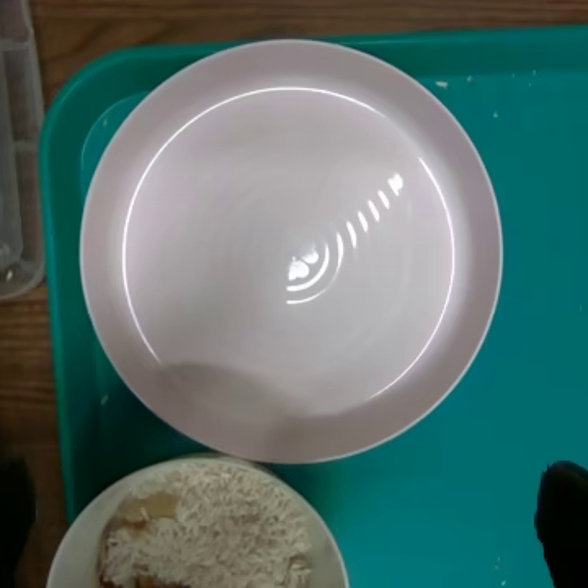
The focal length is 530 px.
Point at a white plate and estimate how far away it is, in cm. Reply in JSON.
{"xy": [294, 250], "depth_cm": 25.1}
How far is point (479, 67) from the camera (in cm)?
25.5
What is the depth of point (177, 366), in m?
0.25
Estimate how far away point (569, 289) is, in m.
0.26
